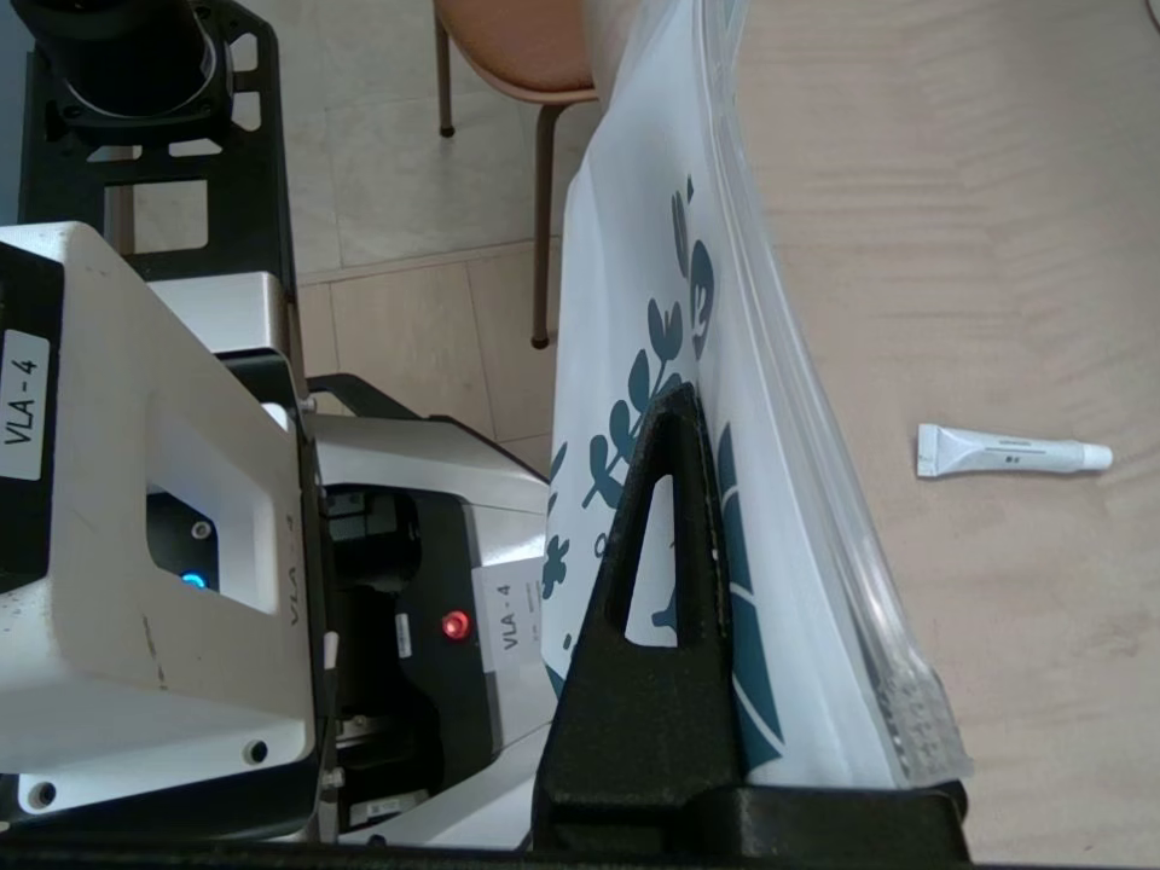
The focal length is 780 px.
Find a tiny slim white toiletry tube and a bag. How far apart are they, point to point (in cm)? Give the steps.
Tiny slim white toiletry tube: at (955, 451), depth ≈ 29.0 cm
Bag: at (654, 255), depth ≈ 14.5 cm
Gap in the image plane ≈ 12.1 cm
Depth gap = 29.0 - 14.5 = 14.5 cm
Total distance = √(gap in the image plane² + depth gap²) = √(12.1² + 14.5²) = 18.9 cm
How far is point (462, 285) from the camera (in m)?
1.179
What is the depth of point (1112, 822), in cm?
25.9
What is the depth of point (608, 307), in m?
0.163
